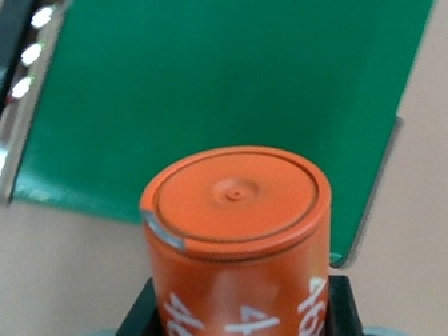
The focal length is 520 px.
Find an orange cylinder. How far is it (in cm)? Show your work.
Location: (238, 216)
Edge pixels: (155, 284), (327, 284)
Apparent span = 327 - 155 = 172 px
True span: about 4.2 cm
Depth = focal length * true span / apparent span = 520 * 4.2 / 172 = 12.7 cm
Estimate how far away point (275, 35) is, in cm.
21.9
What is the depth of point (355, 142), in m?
0.239
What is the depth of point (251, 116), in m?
0.222
